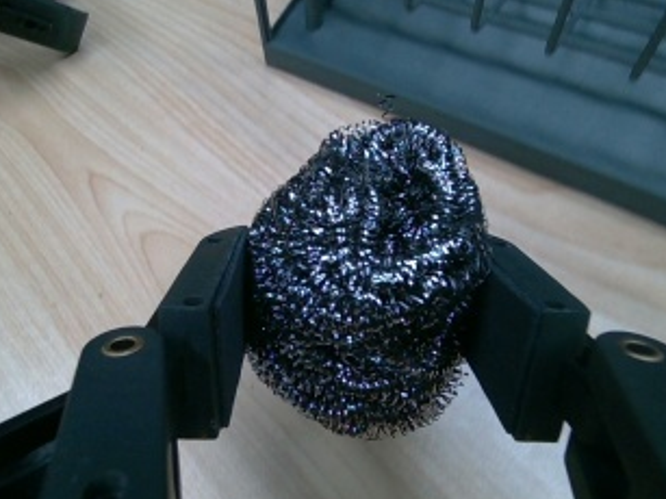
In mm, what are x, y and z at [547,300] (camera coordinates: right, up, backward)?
(34, -8, -77)

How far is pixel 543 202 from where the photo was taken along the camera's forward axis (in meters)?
0.184

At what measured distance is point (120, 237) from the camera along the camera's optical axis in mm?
184

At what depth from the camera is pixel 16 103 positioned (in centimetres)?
23.4

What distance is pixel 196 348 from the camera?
0.241ft

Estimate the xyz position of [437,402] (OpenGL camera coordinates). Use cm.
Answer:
(2.0, -3.0, -9.3)

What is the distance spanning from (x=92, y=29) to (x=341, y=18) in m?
0.153

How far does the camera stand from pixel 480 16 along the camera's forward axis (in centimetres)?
20.1

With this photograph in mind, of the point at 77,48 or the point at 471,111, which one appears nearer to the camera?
the point at 471,111

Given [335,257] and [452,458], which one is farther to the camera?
[452,458]

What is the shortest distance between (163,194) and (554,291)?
160mm

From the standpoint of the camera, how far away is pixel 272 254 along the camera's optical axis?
0.092 metres

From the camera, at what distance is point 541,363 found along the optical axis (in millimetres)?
76

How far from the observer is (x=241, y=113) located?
219mm

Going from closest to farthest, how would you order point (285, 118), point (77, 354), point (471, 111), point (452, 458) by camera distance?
point (452, 458) < point (77, 354) < point (471, 111) < point (285, 118)

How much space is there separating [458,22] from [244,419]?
0.181 m

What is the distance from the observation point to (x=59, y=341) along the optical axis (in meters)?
0.161

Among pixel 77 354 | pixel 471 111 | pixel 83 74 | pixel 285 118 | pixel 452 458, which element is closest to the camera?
pixel 452 458

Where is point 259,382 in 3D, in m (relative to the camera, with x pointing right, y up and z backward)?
(-0.023, -0.042, -0.147)

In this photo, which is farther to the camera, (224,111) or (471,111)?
(224,111)

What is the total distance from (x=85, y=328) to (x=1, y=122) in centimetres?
13.6

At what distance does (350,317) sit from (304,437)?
7.4 centimetres

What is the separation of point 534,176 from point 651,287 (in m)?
0.057
